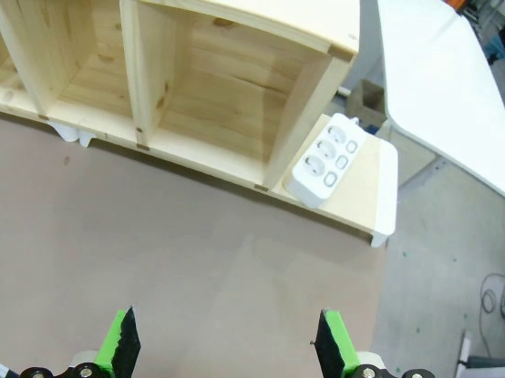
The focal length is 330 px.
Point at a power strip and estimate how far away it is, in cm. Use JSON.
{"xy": [327, 164], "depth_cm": 48.8}
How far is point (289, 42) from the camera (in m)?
0.424
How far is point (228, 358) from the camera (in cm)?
46.2
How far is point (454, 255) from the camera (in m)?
1.619
